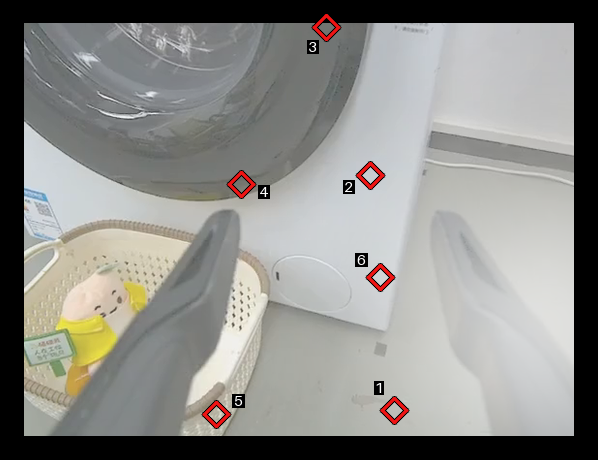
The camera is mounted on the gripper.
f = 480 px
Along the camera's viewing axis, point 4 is 510 mm out.
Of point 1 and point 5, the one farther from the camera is point 1.
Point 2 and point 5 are 299 mm apart.
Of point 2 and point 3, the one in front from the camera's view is point 3.
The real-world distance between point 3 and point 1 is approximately 480 mm.
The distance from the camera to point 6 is 599 mm.
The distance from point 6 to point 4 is 216 mm.
